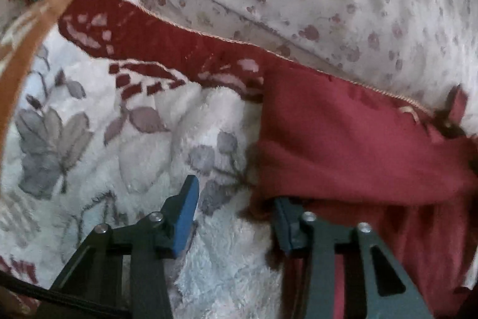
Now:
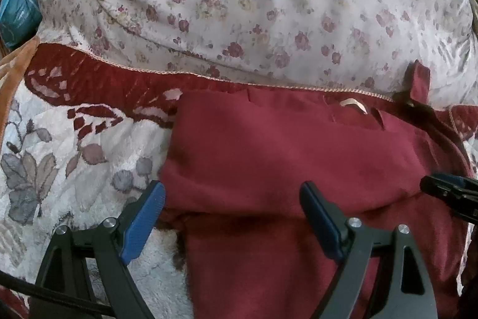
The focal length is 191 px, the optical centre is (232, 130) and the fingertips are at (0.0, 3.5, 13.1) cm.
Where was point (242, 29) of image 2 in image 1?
[322, 15]
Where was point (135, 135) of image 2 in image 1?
[214, 104]
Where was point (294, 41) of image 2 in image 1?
[367, 39]
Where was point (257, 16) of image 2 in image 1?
[337, 6]
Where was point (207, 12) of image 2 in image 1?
out of view
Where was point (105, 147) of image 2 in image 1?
[165, 113]
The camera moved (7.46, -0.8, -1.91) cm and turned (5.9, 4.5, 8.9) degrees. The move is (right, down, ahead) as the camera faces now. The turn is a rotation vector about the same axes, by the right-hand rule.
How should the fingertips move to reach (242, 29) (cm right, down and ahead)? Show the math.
Same point in image 1: (322, 15)
Lens distortion: too large to triangulate
Depth by eye ≈ 27.6 cm
Right of the camera ≈ 1.7 cm
Down from the camera ≈ -16.1 cm
Offset = (right, down, depth) − fingertips = (1.7, -16.1, 27.6) − (0.0, 3.5, 13.1) = (1.7, -19.6, 14.5) cm
Between the fingers? no
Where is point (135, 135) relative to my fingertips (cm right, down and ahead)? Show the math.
Same point in image 1: (214, 104)
Lens distortion: too large to triangulate
Depth by eye ≈ 19.2 cm
Right of the camera ≈ -10.8 cm
Down from the camera ≈ 0.6 cm
Offset = (right, down, depth) − fingertips = (-10.8, 0.6, 19.2) − (0.0, 3.5, 13.1) = (-10.8, -2.9, 6.1) cm
Between the fingers? no
